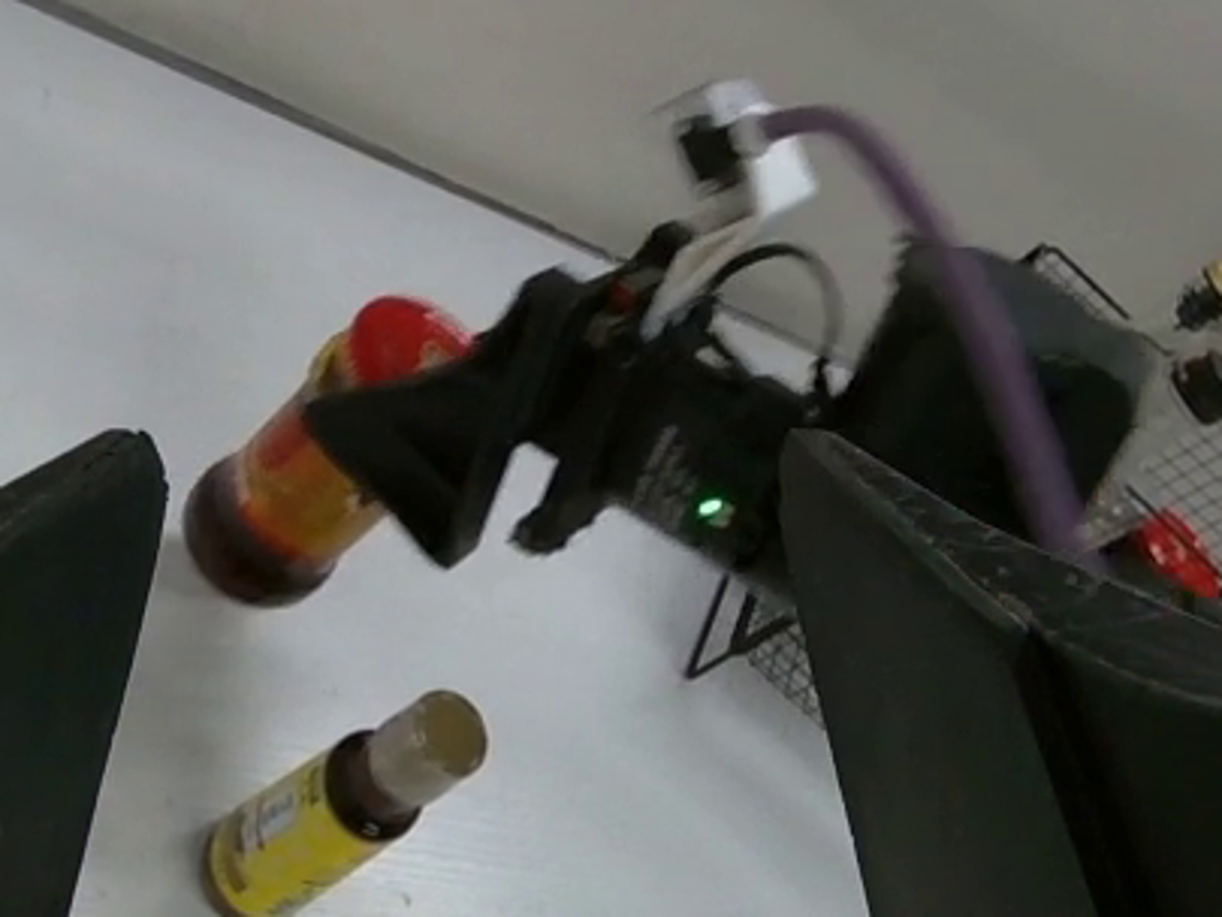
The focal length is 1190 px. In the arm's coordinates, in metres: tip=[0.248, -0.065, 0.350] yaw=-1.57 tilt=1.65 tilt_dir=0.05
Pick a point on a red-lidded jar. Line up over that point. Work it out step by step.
Red-lidded jar: at (276, 517)
Going straight down, the gripper lands: below the image
Offset right in the image ≈ 0.063 m
Offset up in the image ≈ 0.162 m
Image right, in the arm's axes = (cos(yaw), sin(yaw)) = (cos(-1.57), sin(-1.57)) = (0.001, -1.000)
Image up, in the arm's axes = (-sin(yaw), cos(yaw)) = (1.000, 0.001)
Move = offset right × image right + offset up × image up = 0.063 × (0.001, -1.000) + 0.162 × (1.000, 0.001) = (0.162, -0.063) m
Goal = tip + move = (0.248, -0.065) + (0.162, -0.063) = (0.410, -0.128) m
Distance to move = √(0.162² + (-0.063)²) = 0.174 m
Already lined up (within 0.02 m)? 0.174 ≥ 0.02, so no
